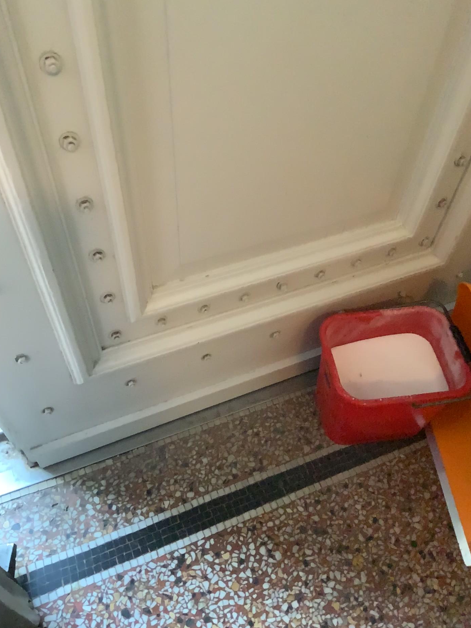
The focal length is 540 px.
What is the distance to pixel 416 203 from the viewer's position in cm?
108

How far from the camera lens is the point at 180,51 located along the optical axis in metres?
0.67

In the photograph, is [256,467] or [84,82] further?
[256,467]

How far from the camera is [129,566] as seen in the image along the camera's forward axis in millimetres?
1135

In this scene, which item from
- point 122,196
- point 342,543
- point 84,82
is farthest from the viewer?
point 342,543

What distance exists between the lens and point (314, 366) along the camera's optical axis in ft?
4.65

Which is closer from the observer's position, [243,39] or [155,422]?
[243,39]

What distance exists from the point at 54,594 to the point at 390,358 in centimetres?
90

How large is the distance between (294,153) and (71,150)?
36 centimetres

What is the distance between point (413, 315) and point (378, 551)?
532mm

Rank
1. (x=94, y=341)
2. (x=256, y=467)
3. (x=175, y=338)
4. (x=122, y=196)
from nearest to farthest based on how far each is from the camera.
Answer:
(x=122, y=196) < (x=94, y=341) < (x=175, y=338) < (x=256, y=467)

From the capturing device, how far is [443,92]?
2.96 feet

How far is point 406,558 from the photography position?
45.8 inches

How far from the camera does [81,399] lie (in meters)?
1.14

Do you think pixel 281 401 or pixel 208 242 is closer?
pixel 208 242

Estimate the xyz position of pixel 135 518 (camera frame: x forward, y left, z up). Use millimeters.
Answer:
(1192, 222, -451)

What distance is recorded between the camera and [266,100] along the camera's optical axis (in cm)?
77

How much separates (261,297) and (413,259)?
1.24 feet

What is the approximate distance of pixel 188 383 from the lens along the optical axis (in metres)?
1.26

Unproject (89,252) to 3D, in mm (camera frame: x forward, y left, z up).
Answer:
(854, 232, 98)

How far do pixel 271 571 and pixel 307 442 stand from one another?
12.1 inches

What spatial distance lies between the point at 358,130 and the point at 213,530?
2.85 feet

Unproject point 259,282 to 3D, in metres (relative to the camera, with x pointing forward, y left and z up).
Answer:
(1.08, -0.05, 0.06)
